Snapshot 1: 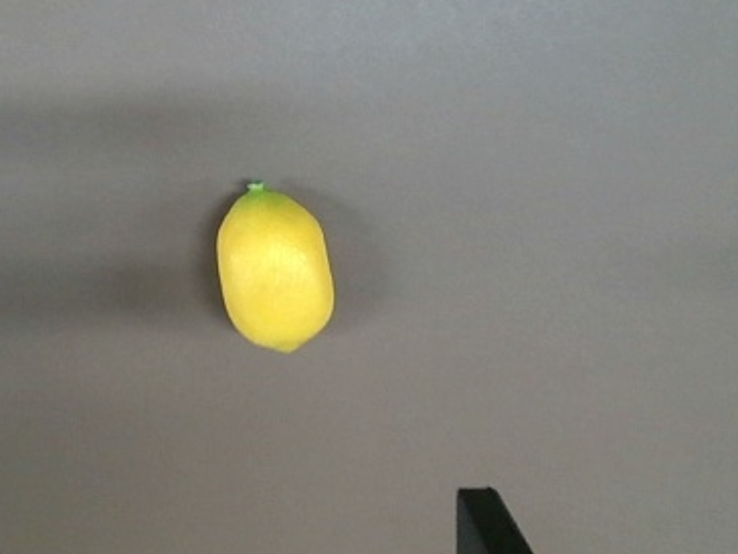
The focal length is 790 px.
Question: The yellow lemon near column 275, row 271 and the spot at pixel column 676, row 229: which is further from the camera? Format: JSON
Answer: {"value": "spot at pixel column 676, row 229"}

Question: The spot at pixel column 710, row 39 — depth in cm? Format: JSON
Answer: {"value_cm": 44.0}

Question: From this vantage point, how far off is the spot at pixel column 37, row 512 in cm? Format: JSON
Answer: {"value_cm": 48.5}

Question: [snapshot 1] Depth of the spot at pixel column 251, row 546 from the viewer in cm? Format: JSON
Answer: {"value_cm": 50.7}

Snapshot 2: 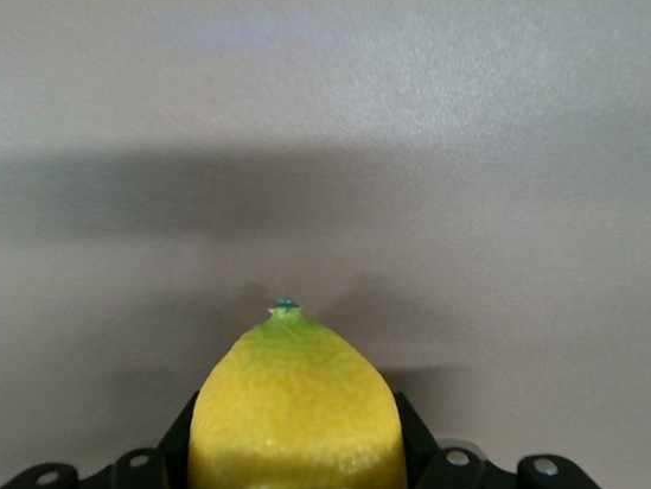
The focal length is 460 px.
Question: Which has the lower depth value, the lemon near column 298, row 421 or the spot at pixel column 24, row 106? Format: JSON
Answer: {"value": "lemon near column 298, row 421"}

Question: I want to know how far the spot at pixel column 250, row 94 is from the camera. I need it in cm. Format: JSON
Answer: {"value_cm": 14.3}

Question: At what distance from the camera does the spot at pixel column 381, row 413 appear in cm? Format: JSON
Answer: {"value_cm": 11.8}

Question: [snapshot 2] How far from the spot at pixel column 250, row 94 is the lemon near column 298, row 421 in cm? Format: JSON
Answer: {"value_cm": 9.7}

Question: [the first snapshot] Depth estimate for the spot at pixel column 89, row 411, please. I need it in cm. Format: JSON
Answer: {"value_cm": 46.9}

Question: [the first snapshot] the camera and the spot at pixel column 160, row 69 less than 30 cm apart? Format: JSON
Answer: {"value": false}

